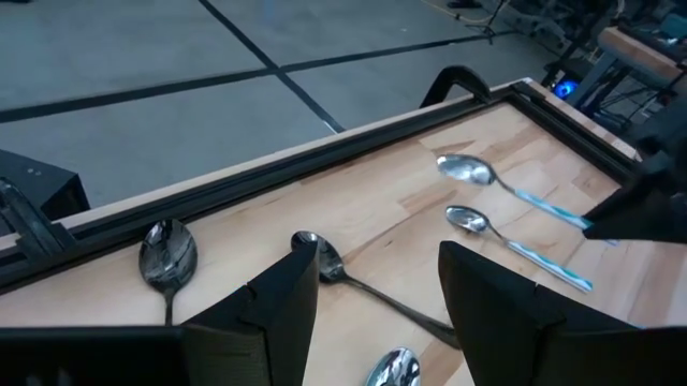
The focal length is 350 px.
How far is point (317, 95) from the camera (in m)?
1.99
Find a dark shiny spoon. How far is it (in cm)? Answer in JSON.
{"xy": [333, 273], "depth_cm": 28.8}
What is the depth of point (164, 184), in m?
1.29
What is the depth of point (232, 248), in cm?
28.8
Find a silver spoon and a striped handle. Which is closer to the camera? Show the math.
Silver spoon: pixel (167, 255), depth: about 24.7 cm
Striped handle: pixel (578, 282), depth: about 37.8 cm
Compare the depths: 24.7 < 37.8
Answer: silver spoon
